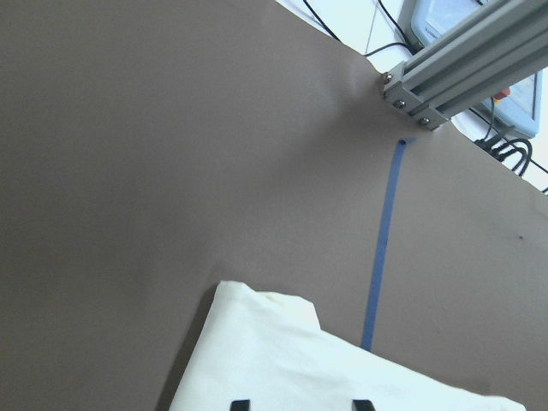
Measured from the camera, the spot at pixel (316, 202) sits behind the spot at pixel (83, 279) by 9.1 cm.
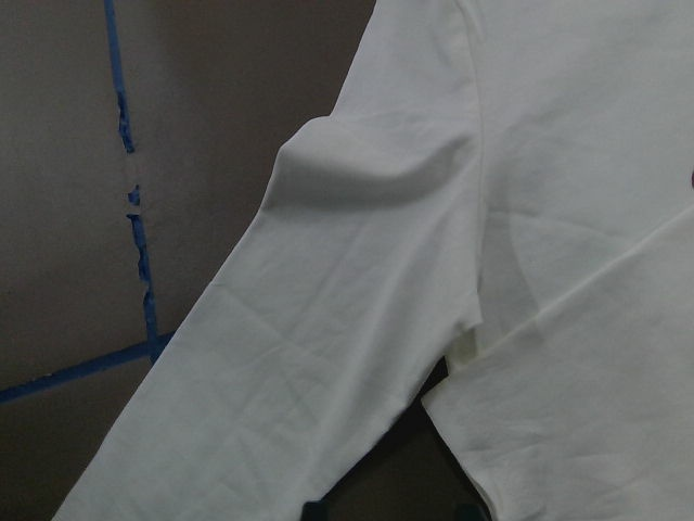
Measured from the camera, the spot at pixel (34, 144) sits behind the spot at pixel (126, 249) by 5.9 cm.
